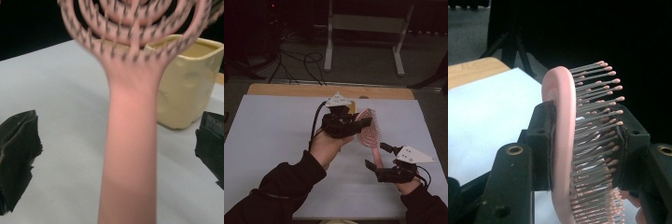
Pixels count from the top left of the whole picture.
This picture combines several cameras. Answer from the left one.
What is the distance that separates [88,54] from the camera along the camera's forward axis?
0.55 metres

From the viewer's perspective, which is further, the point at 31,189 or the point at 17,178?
the point at 31,189

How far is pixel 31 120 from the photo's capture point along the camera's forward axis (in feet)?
0.28

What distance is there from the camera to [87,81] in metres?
0.42

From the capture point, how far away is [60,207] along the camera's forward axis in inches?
7.95

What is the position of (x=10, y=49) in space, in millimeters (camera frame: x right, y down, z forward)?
(-387, -237, 744)

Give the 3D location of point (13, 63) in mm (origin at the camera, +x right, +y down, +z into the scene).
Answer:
(-258, -128, 511)

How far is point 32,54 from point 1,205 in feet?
1.85

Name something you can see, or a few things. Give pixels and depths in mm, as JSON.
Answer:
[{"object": "cream ceramic cup", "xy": [188, 84], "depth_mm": 249}]

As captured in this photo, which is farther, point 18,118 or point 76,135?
point 76,135

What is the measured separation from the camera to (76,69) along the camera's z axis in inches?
18.63

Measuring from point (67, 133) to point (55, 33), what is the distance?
69.1 cm

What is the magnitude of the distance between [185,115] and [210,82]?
53 millimetres

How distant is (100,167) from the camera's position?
0.799 feet

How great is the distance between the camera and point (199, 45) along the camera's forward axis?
0.958 ft

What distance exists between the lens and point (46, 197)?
0.21m

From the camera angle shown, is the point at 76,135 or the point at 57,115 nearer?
the point at 76,135

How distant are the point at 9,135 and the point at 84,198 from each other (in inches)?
6.40
